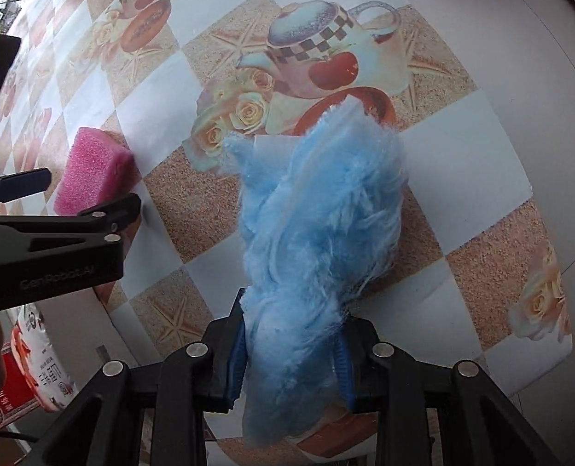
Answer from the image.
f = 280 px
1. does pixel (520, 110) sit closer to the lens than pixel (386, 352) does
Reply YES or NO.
NO.
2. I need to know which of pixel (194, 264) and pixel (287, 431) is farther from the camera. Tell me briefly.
Pixel (194, 264) is farther.
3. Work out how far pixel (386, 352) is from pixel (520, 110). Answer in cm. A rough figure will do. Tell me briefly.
Roughly 15 centimeters in a straight line.
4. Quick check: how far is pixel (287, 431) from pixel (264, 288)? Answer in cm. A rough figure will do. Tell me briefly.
Just about 6 centimeters.
